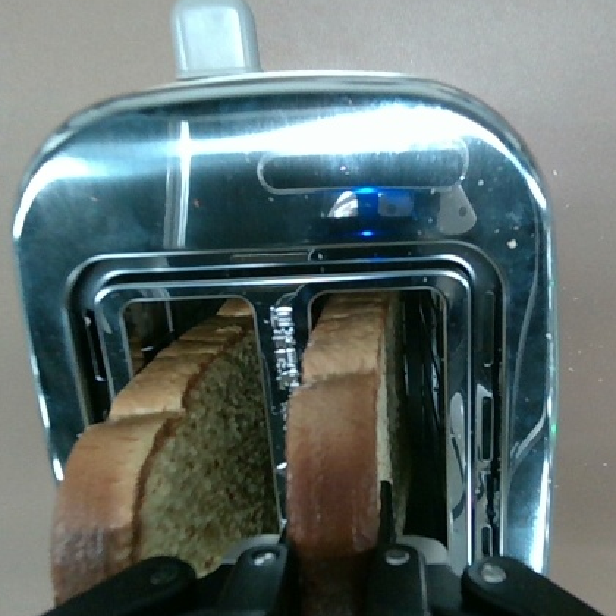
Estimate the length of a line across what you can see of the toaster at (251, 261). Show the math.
Actual size ≈ 14.5 cm
Edges: (17, 208), (555, 331)
Size in the image = √((555 − 17)² + (331 − 208)²) = 552 px
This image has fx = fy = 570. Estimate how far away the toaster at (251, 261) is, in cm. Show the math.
Depth = focal length × actual size / size in the image = 570 × 14.5 / 552 = 15.0 cm
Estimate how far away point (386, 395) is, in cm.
16.1
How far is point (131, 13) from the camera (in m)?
0.30
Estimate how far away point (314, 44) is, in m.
0.30
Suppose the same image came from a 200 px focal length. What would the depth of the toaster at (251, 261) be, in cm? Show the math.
Depth = focal length × actual size / size in the image = 200 × 14.5 / 552 = 5.3 cm
